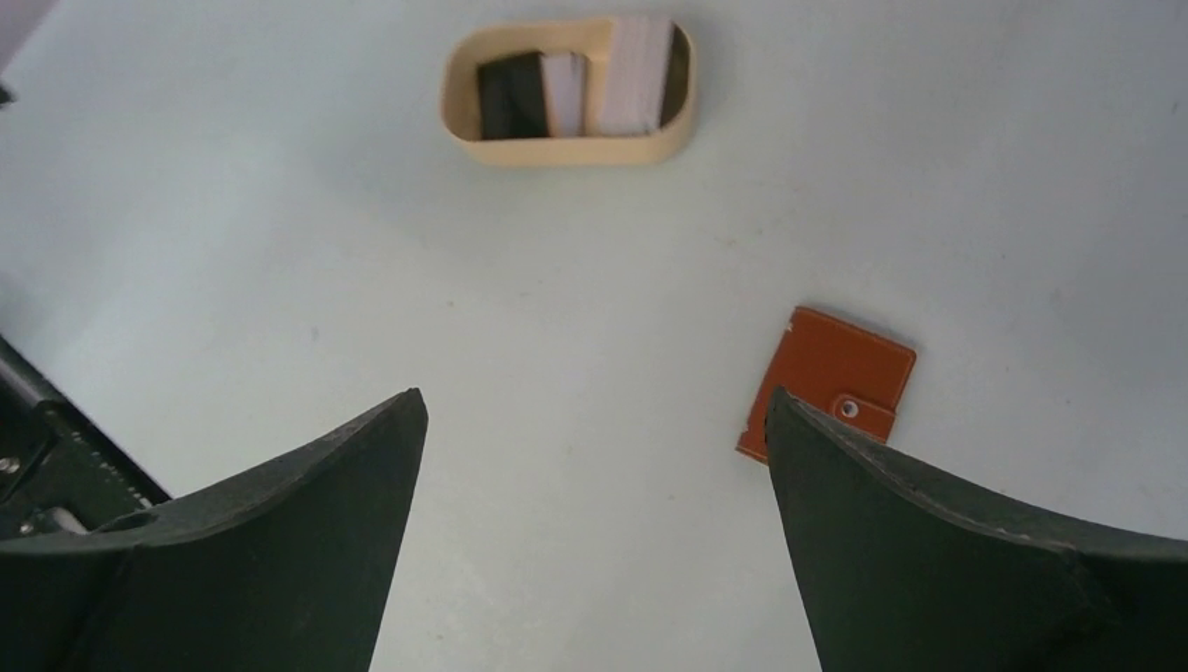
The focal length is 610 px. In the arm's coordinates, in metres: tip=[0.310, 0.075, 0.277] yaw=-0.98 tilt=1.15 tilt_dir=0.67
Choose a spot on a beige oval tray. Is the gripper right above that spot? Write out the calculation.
Beige oval tray: pixel (555, 35)
Where the gripper would land: (669, 457)
Gap right in the image ≈ -0.075 m
Gap up in the image ≈ 0.317 m
Image right, in the arm's axes = (cos(yaw), sin(yaw)) = (cos(-0.98), sin(-0.98)) = (0.557, -0.830)
Image up, in the arm's axes = (-sin(yaw), cos(yaw)) = (0.830, 0.557)
Move = gap right × image right + gap up × image up = -0.075 × (0.557, -0.830) + 0.317 × (0.830, 0.557) = (0.221, 0.239) m
Goal = tip + move = (0.310, 0.075) + (0.221, 0.239) = (0.531, 0.314) m
Length of the move = √(0.221² + 0.239²) = 0.326 m
Lined up (within 0.02 m)? 0.326 ≥ 0.02, so no
